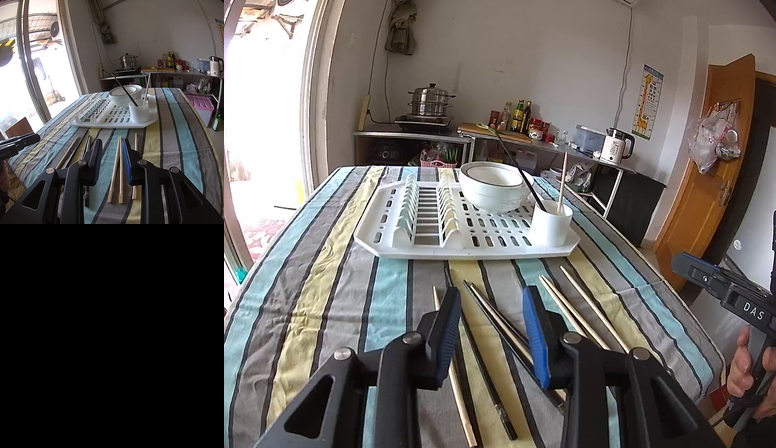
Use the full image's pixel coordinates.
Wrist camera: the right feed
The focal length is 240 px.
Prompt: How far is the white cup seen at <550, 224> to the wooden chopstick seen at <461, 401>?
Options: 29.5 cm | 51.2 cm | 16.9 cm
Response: 29.5 cm

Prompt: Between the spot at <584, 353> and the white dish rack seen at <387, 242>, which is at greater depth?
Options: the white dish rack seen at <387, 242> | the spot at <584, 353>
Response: the white dish rack seen at <387, 242>

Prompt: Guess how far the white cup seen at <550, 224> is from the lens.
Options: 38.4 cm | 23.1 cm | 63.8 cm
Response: 38.4 cm

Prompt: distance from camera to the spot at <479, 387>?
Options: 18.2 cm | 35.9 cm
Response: 18.2 cm

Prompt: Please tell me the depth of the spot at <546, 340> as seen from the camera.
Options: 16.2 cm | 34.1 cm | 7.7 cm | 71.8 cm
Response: 7.7 cm

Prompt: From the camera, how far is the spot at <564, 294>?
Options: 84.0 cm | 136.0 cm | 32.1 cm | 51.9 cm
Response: 32.1 cm

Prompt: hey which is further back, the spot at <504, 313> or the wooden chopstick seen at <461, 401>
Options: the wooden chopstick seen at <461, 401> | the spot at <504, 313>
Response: the spot at <504, 313>

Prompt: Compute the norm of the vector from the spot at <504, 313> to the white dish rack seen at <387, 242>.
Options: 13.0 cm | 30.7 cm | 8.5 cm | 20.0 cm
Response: 20.0 cm

